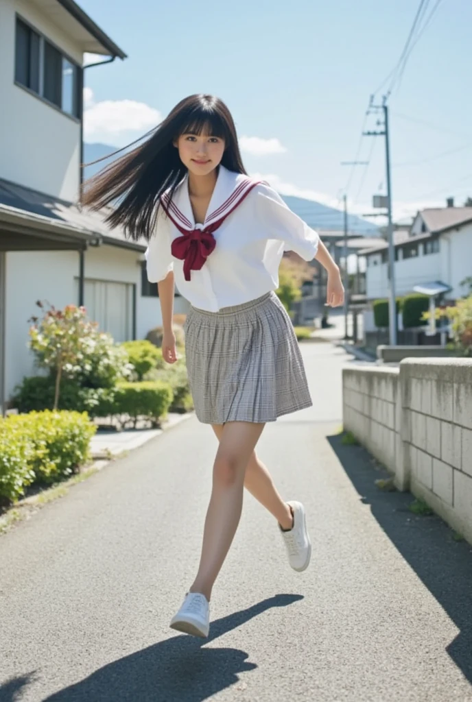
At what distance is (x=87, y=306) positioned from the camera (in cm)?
1551

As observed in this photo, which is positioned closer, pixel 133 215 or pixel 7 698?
pixel 7 698

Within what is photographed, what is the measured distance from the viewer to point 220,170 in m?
3.49

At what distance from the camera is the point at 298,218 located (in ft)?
11.3

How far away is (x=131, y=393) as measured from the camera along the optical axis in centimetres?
1191

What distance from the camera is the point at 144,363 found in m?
14.2

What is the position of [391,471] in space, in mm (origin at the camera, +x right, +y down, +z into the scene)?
(1420, 1100, 7367)

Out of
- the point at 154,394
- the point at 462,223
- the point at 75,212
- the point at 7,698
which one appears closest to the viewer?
the point at 7,698

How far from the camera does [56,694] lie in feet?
8.74

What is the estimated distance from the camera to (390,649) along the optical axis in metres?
3.01

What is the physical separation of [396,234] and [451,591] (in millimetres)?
70978

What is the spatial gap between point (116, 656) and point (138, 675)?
0.22 meters

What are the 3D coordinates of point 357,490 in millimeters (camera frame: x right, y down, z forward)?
(1021, 1177, 6797)

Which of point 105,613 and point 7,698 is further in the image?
point 105,613

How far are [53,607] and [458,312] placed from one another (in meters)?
17.2

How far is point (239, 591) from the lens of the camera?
12.7ft

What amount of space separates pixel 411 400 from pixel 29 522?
2964 mm

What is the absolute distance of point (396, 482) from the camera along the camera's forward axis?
6.67 metres

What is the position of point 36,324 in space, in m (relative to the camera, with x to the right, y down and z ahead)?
(-2.90, -0.38, 11.72)

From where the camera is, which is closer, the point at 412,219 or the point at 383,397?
the point at 383,397

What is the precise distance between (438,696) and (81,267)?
1102 cm

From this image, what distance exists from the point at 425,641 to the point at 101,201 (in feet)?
7.91

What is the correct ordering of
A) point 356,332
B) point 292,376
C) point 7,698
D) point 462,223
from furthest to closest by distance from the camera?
1. point 356,332
2. point 462,223
3. point 292,376
4. point 7,698
